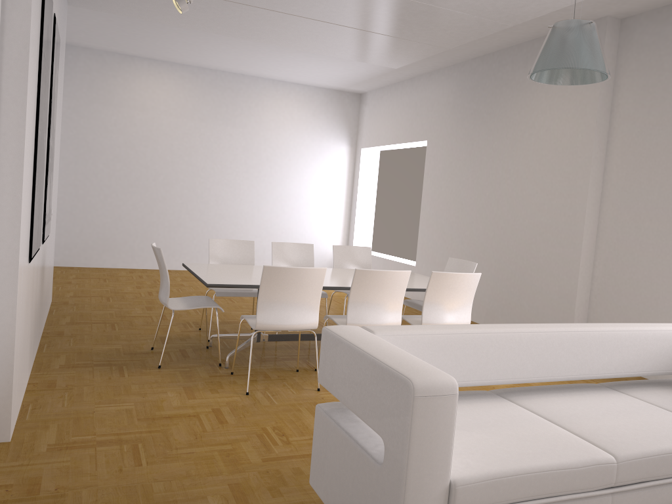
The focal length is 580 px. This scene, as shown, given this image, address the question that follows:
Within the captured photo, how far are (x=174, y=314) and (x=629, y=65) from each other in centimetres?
543

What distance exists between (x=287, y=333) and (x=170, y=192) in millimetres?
4837

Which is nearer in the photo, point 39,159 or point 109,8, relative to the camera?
point 39,159

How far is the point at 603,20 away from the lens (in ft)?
19.4

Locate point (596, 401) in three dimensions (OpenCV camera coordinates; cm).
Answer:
(128, 80, 286)

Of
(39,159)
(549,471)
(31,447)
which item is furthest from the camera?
(39,159)

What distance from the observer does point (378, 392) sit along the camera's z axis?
2.06 meters

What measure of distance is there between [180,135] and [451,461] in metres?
8.88

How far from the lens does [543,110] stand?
21.8 ft

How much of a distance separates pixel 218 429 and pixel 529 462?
6.45ft

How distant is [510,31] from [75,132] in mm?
6718

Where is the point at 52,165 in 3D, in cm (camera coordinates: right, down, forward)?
(-247, -65, 507)

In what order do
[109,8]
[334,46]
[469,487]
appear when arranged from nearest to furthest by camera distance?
1. [469,487]
2. [109,8]
3. [334,46]

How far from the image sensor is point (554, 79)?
12.0 ft

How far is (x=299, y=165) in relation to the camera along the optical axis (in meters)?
10.8

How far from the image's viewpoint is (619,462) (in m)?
2.24

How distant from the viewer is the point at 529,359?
2.84m

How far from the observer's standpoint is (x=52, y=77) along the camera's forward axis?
15.1 feet

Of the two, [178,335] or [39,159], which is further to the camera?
[178,335]

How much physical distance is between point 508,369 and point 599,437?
0.50 meters

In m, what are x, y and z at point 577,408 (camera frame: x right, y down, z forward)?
(1.14, 0.79, 2.74)

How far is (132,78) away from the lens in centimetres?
953

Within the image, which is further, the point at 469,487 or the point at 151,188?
the point at 151,188
